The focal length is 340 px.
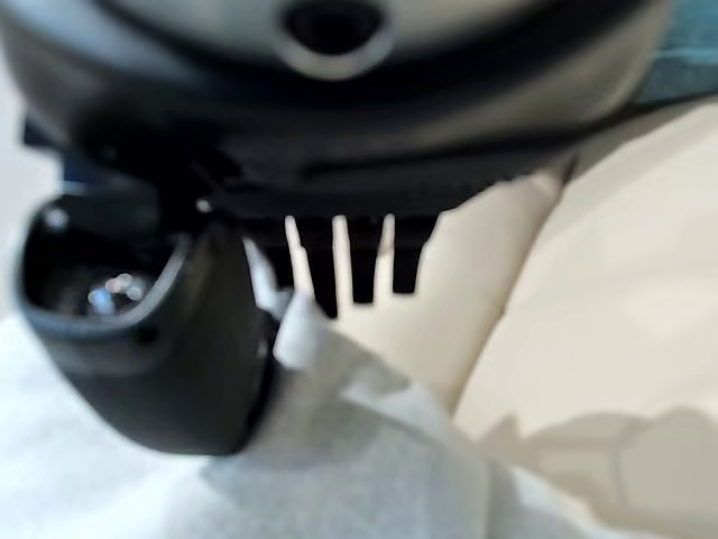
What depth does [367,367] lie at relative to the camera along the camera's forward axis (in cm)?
12.3

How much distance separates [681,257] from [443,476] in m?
0.281

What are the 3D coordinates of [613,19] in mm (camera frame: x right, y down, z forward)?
(33, -35, 44)

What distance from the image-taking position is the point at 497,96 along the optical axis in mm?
48

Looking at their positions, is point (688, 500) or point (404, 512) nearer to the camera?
point (404, 512)

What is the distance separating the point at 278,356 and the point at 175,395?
0.044 m

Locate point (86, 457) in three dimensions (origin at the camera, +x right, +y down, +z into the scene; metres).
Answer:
(-0.104, 0.066, 0.128)

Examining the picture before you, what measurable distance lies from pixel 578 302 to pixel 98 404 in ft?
1.184

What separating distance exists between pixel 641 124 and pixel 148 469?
0.551 m

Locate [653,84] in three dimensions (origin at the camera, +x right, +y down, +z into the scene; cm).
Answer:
(29.1, -19.6, 32.8)

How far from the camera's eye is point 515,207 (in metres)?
0.411

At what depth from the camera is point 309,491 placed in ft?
0.331

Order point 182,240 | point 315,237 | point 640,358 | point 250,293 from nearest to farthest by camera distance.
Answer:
1. point 182,240
2. point 250,293
3. point 315,237
4. point 640,358

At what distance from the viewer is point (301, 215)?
7.3 cm

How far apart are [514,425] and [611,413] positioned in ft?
0.248

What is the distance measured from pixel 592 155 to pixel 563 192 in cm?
6.2

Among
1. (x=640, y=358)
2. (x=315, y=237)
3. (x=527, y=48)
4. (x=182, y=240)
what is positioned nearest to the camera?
(x=527, y=48)

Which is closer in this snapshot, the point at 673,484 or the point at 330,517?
the point at 330,517

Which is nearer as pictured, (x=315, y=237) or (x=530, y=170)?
(x=530, y=170)

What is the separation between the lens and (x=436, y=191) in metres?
0.067

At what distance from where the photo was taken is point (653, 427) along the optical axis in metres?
0.209

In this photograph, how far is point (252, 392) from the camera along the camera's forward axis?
9.4 cm

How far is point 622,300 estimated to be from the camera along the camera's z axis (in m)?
0.283
